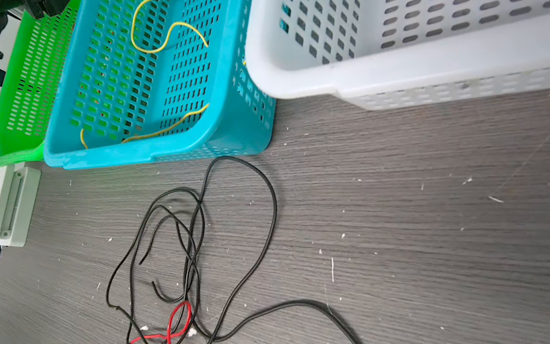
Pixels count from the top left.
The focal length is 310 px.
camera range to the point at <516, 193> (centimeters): 18.2
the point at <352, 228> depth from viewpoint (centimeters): 22.8
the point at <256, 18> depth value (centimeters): 18.6
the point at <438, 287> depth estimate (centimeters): 18.8
